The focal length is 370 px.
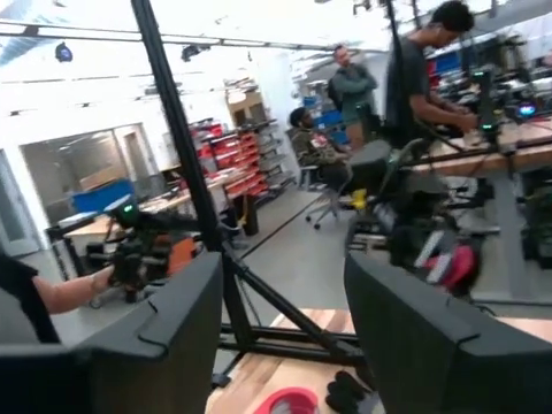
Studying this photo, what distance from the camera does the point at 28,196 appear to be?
4.477 m

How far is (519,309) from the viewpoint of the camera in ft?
6.558

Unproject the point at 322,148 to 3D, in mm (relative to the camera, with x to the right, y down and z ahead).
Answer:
(450, -572, 3696)

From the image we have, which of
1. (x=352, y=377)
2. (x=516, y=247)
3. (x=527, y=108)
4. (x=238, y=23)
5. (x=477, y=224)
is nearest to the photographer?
(x=352, y=377)

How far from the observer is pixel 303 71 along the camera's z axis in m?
5.406

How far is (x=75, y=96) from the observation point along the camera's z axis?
4715 mm

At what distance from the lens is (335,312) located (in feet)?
2.948

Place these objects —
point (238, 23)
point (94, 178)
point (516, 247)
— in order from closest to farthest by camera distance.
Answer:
point (516, 247), point (94, 178), point (238, 23)

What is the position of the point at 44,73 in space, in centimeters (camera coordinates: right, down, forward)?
(-295.7, -171.1, 448.8)

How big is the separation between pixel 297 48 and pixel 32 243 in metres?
4.468

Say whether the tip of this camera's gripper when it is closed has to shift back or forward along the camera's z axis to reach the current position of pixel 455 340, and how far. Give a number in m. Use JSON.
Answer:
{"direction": "back", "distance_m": 0.049}

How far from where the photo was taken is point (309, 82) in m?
5.429

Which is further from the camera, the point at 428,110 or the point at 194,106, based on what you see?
the point at 194,106

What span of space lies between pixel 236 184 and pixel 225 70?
188.7cm

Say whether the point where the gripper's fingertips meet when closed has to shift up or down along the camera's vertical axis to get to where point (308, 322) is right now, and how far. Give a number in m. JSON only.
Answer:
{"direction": "down", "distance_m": 0.207}

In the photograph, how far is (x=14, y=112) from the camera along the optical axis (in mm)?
4331

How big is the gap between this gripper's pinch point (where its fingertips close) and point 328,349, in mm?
671

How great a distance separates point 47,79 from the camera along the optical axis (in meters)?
4.511

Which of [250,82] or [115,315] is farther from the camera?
[250,82]

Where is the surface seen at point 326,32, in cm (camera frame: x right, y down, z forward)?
(69.7, -245.7, 526.7)

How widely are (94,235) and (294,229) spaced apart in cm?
213.7

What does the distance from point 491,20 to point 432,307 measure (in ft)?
17.153

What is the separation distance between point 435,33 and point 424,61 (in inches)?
6.16

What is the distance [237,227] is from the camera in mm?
4305

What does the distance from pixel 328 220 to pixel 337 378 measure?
3.673 meters

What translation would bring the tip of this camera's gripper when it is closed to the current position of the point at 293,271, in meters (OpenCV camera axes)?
(0.141, 0.525, 3.031)

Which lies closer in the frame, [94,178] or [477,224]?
[477,224]
